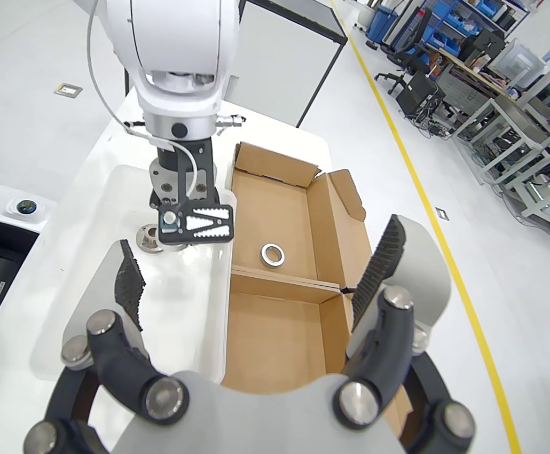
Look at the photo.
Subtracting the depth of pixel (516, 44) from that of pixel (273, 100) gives -1.99 metres.
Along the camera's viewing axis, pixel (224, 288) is 0.36 metres out.
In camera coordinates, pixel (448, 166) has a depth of 3.02 metres.
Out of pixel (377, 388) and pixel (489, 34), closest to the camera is pixel (377, 388).
